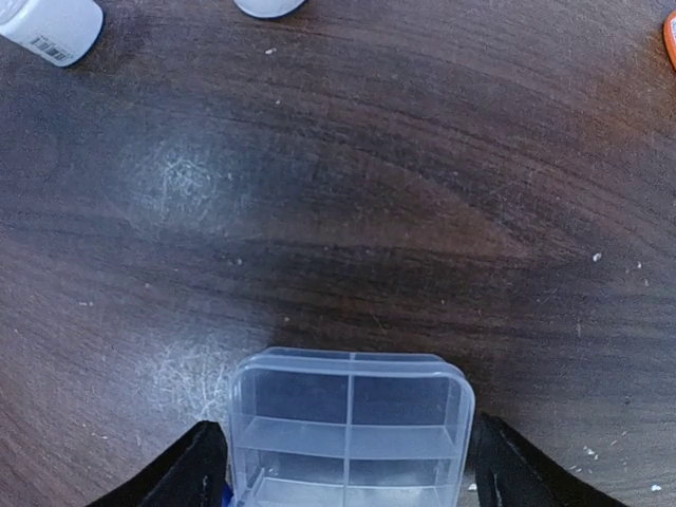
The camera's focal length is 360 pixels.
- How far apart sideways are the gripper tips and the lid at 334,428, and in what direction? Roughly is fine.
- 4 mm to the left.
